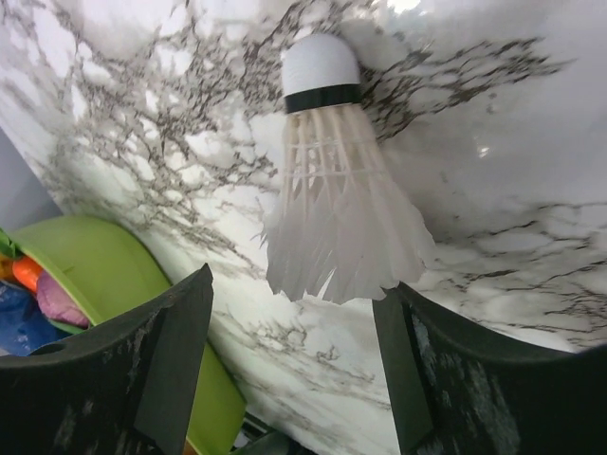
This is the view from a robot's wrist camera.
<question>What is the fingertip distance to the shuttlecock (inches)?</question>
<answer>1.4 in</answer>
